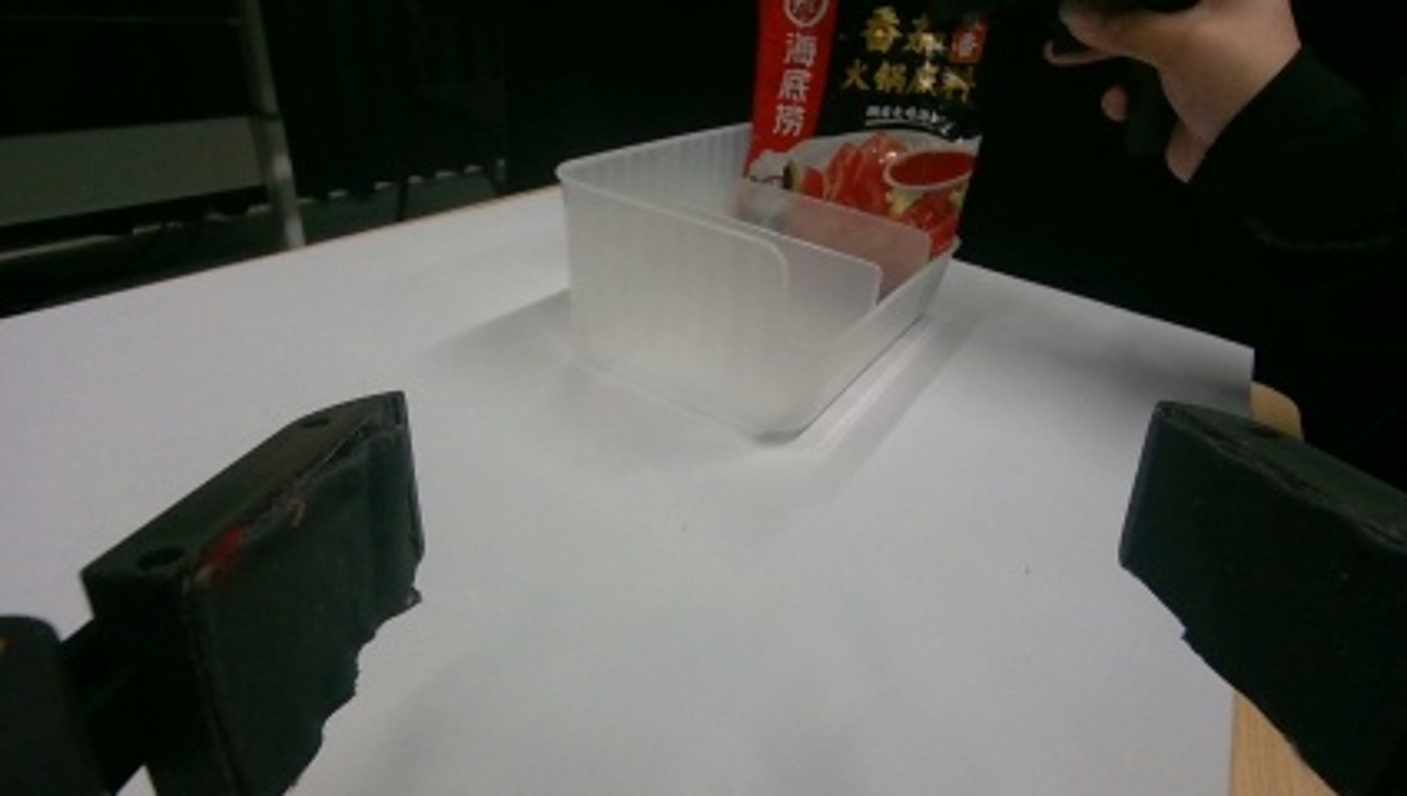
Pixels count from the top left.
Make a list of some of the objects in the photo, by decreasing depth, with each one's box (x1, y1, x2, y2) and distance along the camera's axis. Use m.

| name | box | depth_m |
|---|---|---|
| red food packet | [747, 0, 989, 255] | 0.423 |
| translucent plastic bin | [557, 126, 949, 438] | 0.295 |

